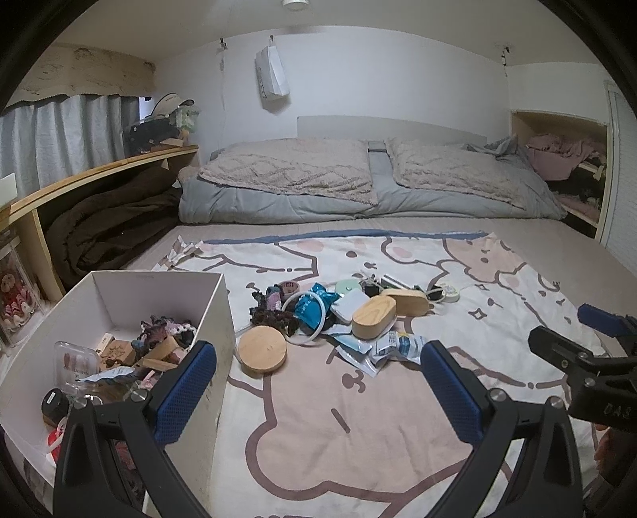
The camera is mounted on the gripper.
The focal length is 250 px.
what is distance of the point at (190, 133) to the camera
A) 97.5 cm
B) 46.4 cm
A
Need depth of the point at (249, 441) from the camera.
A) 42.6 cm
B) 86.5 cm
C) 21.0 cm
C
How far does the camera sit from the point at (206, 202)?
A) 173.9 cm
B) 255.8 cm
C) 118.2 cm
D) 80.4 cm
D
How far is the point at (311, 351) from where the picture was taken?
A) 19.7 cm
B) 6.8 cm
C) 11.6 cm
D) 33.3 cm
D
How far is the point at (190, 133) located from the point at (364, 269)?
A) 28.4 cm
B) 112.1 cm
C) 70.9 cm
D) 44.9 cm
B
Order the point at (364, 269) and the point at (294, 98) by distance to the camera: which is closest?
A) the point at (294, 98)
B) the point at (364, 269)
B
